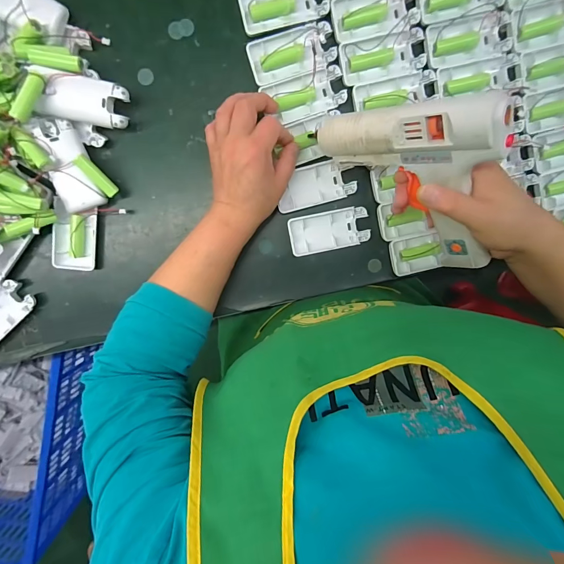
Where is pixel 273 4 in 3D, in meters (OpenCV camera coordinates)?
(-0.009, -0.303, 0.372)

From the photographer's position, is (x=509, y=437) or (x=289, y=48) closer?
(x=509, y=437)

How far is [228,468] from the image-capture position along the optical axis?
0.777 feet

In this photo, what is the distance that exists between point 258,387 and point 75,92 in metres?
0.347

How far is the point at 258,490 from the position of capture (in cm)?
22.2

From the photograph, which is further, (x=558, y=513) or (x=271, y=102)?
(x=271, y=102)

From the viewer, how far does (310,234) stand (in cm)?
41.9

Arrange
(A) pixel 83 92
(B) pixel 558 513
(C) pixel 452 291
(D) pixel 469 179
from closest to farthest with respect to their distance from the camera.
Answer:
1. (B) pixel 558 513
2. (D) pixel 469 179
3. (A) pixel 83 92
4. (C) pixel 452 291

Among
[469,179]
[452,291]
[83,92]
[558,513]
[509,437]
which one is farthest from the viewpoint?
[452,291]

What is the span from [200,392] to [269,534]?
0.133 metres

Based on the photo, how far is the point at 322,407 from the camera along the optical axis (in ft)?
0.905

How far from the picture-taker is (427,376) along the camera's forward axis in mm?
272

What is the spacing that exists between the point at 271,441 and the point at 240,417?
36mm

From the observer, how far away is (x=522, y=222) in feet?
0.944

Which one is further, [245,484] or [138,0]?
[138,0]

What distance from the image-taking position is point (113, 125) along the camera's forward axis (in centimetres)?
36.8

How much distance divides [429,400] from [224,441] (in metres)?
0.160

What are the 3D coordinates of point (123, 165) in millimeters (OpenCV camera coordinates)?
(-189, -139, 406)

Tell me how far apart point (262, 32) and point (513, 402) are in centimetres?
42.9

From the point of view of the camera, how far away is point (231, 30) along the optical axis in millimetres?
386

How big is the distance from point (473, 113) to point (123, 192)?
0.373 meters

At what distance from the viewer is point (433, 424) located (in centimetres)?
24.4

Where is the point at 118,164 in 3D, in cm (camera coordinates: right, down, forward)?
(-19.4, -14.0, 40.6)
